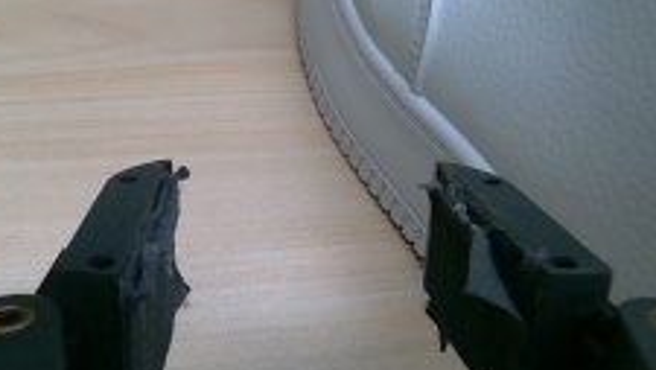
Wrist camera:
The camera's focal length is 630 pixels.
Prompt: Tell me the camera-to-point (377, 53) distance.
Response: About 16.2 cm

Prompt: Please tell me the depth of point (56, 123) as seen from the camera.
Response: About 15.4 cm

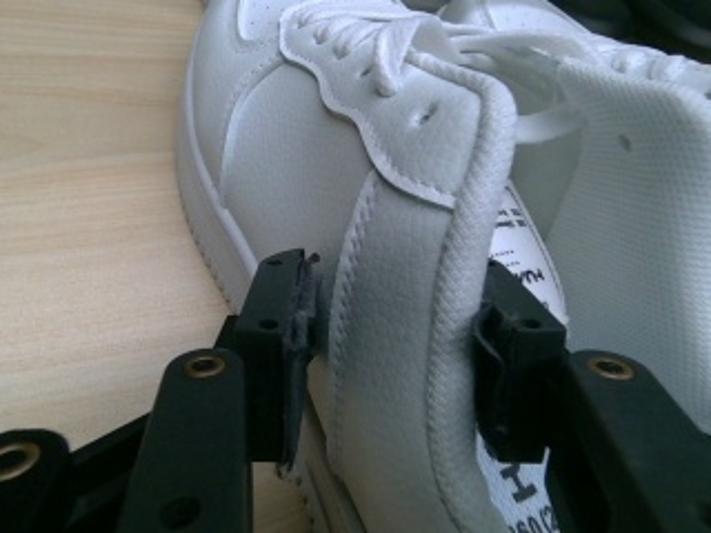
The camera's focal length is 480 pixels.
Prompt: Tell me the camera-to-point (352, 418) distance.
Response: About 8.7 cm

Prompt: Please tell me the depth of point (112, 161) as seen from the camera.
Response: About 17.8 cm

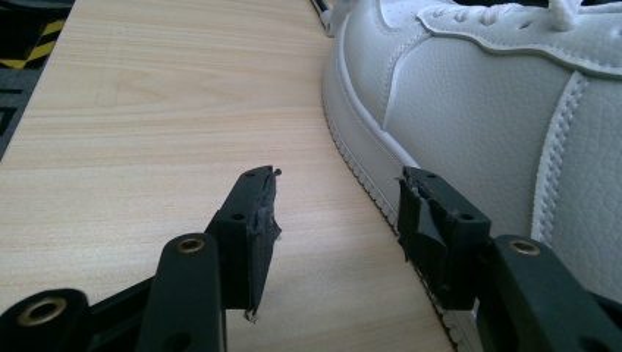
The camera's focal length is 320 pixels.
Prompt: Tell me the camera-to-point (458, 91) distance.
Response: About 11.5 cm

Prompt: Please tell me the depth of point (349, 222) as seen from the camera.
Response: About 14.3 cm

